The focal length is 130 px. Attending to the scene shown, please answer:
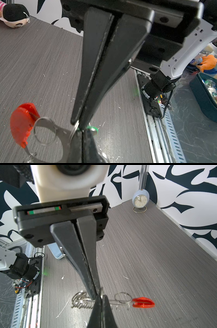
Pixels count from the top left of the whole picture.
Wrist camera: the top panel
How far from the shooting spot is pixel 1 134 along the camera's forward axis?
289 millimetres

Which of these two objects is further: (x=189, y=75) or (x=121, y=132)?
(x=189, y=75)

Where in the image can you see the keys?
(93, 129)

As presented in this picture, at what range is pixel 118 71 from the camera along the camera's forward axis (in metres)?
0.091

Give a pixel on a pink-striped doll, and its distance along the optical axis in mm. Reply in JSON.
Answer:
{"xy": [8, 12], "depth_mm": 431}

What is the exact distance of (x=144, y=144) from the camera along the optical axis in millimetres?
484

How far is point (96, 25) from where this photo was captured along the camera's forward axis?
0.086m

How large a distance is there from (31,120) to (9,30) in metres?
0.561

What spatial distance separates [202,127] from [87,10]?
0.744 metres

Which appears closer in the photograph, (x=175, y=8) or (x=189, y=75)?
(x=175, y=8)

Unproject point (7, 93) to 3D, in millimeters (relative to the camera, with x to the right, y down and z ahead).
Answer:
(-299, 35, 344)

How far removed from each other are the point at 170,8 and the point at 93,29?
0.184ft

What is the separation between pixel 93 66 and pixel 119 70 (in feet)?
0.058

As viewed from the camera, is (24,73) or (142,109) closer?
(24,73)

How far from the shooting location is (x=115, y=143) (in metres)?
0.432

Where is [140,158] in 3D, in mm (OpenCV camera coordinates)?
(86, 208, 448)

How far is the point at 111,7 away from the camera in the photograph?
0.285 feet

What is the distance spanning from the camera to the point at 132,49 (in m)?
0.087

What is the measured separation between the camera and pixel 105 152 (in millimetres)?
402
